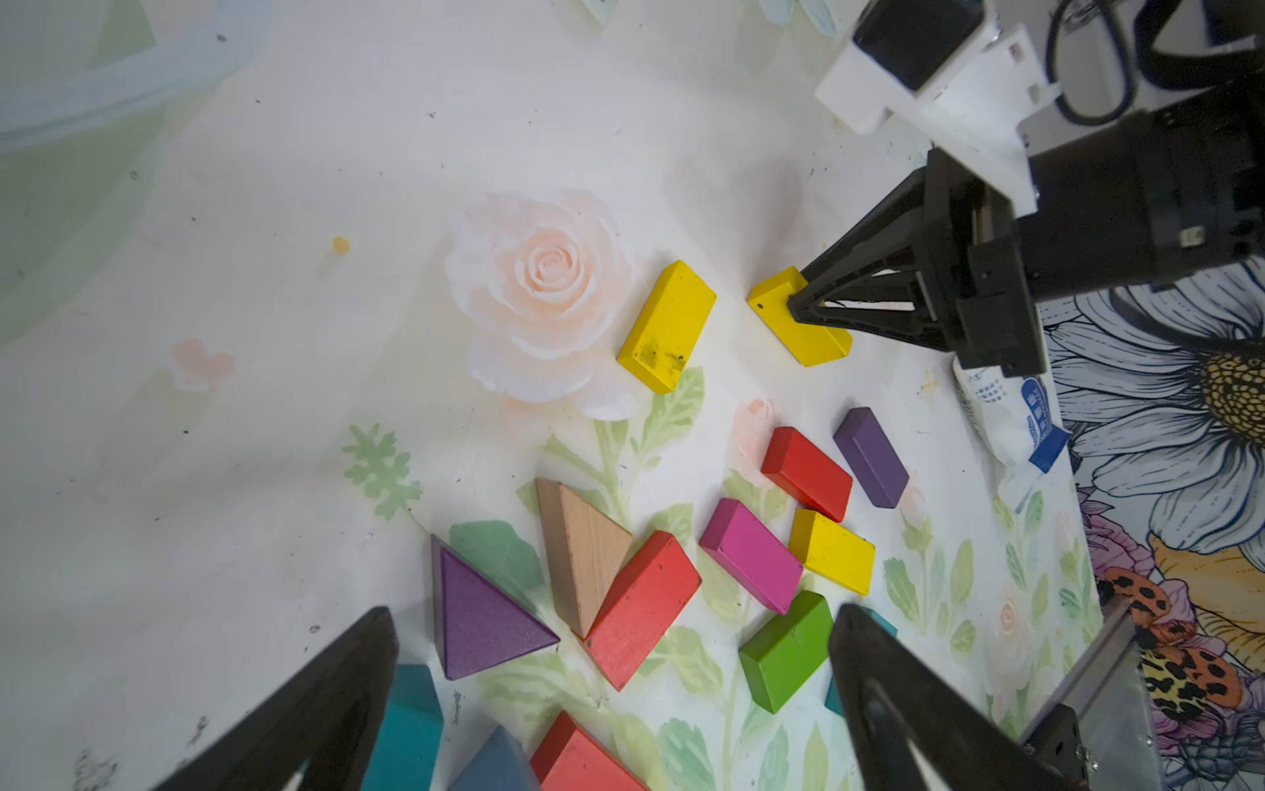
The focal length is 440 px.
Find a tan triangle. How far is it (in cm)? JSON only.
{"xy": [583, 547], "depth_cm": 17.6}
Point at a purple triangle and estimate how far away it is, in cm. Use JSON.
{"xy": [479, 617], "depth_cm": 15.5}
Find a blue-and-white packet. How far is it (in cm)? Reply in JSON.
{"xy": [1012, 424], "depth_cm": 36.1}
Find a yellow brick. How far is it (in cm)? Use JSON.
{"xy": [798, 329], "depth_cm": 27.6}
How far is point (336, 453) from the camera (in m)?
0.165
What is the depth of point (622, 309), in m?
0.232
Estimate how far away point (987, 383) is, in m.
0.355
